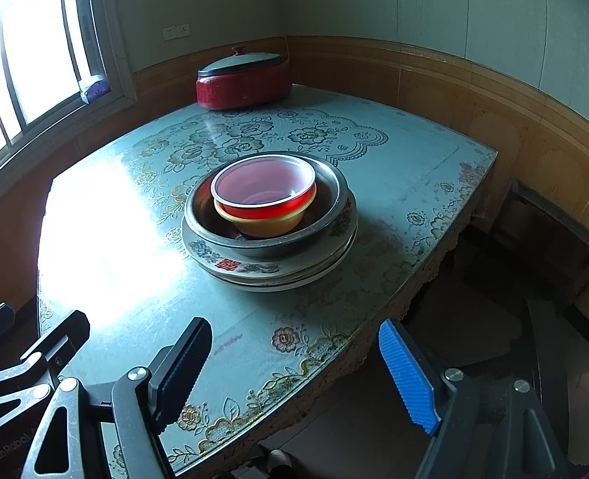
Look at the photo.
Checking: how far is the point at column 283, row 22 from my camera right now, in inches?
About 55 in.
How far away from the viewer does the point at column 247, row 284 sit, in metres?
About 0.24 m from the camera.
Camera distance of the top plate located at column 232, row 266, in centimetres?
24 cm from the camera.
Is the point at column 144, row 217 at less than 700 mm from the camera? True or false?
true
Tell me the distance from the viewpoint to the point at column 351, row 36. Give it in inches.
46 in.
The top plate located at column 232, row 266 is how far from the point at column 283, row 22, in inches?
About 77 in.
